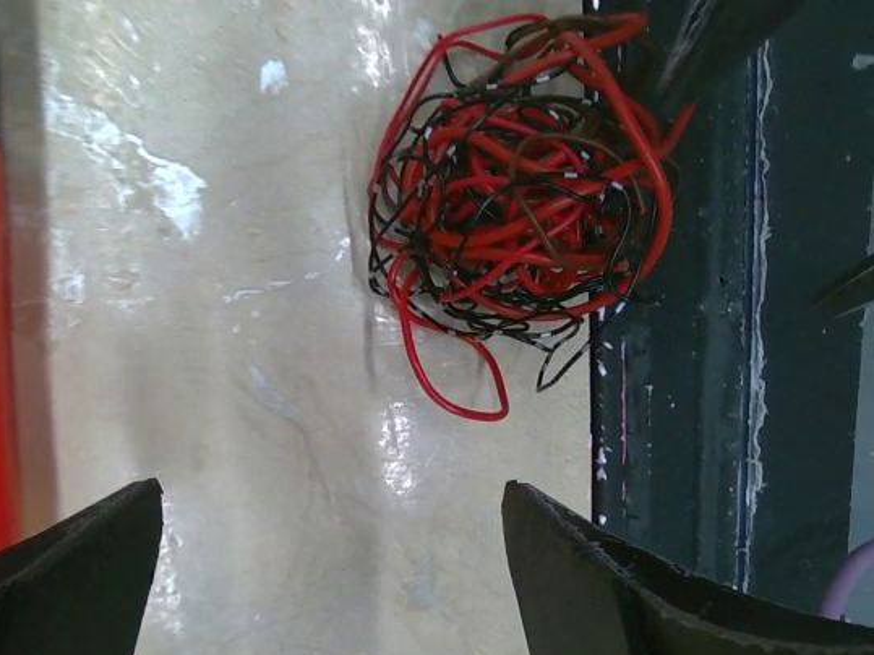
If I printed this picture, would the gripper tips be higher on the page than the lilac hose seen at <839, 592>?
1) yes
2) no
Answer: 1
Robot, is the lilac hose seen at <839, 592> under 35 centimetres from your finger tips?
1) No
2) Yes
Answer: 2
